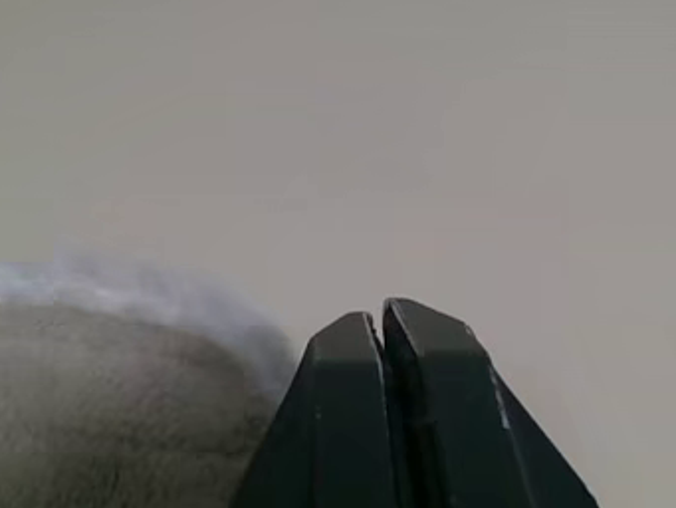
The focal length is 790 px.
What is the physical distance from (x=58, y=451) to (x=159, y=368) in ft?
0.060

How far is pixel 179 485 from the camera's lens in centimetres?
9.5

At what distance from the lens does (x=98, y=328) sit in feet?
0.389

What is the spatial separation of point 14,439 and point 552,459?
0.231ft

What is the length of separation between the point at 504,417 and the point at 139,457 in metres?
0.051

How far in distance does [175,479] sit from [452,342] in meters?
0.041

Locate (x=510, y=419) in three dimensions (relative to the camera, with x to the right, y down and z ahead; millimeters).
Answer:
(15, 15, 70)

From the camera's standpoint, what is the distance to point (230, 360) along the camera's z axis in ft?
0.364

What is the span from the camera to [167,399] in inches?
4.18

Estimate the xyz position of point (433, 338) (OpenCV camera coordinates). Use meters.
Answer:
(0.010, 0.009, 0.081)

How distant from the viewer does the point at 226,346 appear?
11.4cm

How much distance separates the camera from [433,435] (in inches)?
2.63

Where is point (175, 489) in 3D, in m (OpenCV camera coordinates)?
(-0.020, 0.029, 0.095)

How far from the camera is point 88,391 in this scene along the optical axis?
0.108m

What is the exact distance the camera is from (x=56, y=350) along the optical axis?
11.5 centimetres

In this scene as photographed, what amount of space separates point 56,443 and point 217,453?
0.072ft

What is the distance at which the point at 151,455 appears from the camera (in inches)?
3.89
